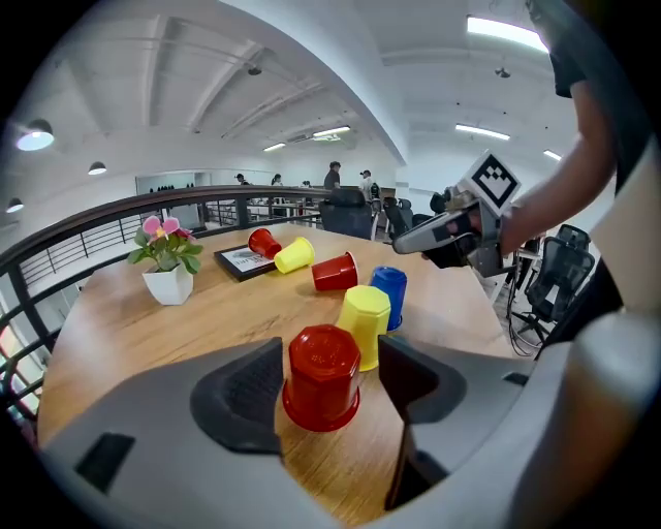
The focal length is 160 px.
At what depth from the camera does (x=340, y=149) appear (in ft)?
13.897

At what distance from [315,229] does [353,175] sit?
4.428m

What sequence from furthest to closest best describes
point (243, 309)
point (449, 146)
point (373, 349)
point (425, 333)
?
point (449, 146) > point (243, 309) > point (425, 333) > point (373, 349)

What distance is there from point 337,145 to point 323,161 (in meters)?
0.682

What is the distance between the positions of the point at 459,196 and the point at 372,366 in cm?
24.7

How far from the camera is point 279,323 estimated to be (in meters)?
0.210

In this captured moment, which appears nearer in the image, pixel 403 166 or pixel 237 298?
pixel 237 298

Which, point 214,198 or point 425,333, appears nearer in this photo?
point 425,333

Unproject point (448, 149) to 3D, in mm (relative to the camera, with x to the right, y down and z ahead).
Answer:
(2938, -2824, 2829)

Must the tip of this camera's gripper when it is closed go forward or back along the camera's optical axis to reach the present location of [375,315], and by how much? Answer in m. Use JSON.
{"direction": "forward", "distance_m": 0.023}

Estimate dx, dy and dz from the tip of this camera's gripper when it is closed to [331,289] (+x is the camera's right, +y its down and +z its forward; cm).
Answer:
(-0.8, -0.2, 17.6)

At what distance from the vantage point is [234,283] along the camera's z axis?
0.956 feet

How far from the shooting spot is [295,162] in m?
4.959

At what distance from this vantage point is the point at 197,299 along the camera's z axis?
231 mm

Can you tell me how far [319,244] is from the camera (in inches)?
22.61

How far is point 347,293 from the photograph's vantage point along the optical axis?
158mm

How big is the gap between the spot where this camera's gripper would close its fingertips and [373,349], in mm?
63

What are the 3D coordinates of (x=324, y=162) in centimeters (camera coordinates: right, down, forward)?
(-20.1, -324.7, 458.3)

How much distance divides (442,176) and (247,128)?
5.728 meters

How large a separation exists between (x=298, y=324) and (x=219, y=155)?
21.031 feet

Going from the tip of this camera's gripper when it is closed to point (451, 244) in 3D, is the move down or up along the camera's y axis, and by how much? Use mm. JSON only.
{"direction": "up", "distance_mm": 80}

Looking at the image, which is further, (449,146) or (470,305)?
(449,146)

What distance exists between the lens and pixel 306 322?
21.7 centimetres

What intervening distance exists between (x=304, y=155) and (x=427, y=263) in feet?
19.172

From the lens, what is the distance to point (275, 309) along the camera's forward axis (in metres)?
0.237

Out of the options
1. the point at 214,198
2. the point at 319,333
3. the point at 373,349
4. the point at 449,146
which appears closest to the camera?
the point at 319,333

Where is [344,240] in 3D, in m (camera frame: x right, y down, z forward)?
(0.057, -0.093, 0.651)
